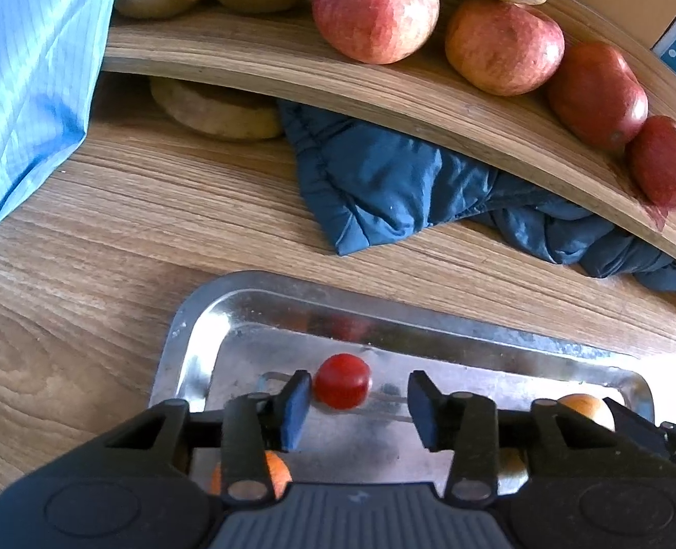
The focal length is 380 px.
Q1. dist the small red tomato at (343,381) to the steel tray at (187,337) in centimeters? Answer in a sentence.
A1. Measured in 3D, the distance from the small red tomato at (343,381) to the steel tray at (187,337) is 7.0 cm.

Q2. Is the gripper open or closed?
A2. The gripper is open, with its two fingers apart.

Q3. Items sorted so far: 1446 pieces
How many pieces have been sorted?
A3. So far, 1446 pieces have been sorted.

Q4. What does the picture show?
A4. A black gripper is held over a metal tray with a small red tomato and other round items, near a curved wooden shelf holding red fruit and a dark blue cloth beneath it.

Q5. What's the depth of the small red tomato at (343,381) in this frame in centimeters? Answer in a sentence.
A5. From where the picture was taken, the small red tomato at (343,381) is about 15.3 cm away.

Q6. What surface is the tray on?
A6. The tray is on a wood-grain surface.

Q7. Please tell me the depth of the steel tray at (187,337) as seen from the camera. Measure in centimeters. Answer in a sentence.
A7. The steel tray at (187,337) is at a depth of 15.3 cm.

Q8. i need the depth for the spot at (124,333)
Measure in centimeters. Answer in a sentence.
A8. The spot at (124,333) is at a depth of 16.2 cm.

